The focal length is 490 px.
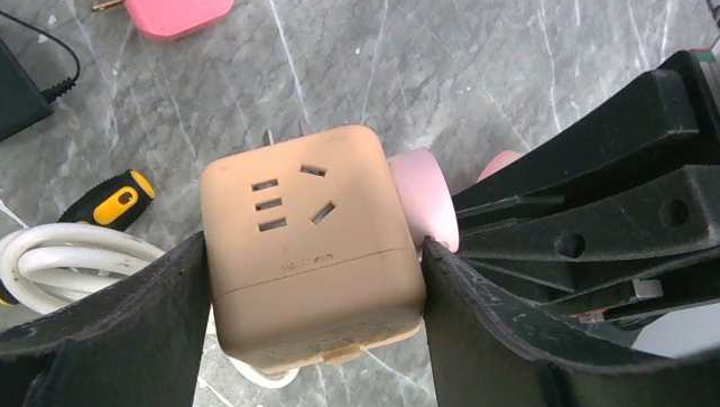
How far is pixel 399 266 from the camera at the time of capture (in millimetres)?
125

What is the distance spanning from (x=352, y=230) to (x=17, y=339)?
0.08 meters

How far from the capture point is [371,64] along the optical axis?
32.2 cm

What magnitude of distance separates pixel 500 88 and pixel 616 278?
0.24m

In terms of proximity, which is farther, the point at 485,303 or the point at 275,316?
the point at 275,316

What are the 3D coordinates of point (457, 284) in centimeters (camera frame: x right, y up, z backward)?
(2.1, -1.8, -10.8)

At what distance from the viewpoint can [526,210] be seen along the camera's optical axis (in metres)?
0.18

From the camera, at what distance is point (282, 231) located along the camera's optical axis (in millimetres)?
128

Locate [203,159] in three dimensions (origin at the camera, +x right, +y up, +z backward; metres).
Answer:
(-0.089, 0.025, -0.271)

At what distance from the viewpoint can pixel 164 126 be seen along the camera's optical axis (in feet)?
0.85

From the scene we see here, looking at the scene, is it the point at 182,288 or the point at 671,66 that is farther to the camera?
the point at 671,66

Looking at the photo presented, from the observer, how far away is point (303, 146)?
137 millimetres

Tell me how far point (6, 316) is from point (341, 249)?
7.89 inches

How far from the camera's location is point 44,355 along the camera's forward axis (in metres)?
0.06

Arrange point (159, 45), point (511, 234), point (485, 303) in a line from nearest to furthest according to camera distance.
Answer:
1. point (485, 303)
2. point (511, 234)
3. point (159, 45)

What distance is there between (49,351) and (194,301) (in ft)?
0.19

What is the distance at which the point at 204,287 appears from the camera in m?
0.13

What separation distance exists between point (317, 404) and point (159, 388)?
231 mm

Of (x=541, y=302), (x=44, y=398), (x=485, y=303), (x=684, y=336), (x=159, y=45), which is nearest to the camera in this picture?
(x=44, y=398)

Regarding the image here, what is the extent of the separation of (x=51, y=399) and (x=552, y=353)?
2.67 inches

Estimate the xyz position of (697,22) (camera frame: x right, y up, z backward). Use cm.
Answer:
(35.5, 19.1, -51.4)

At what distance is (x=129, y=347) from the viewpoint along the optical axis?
0.280 feet

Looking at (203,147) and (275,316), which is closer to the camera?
(275,316)
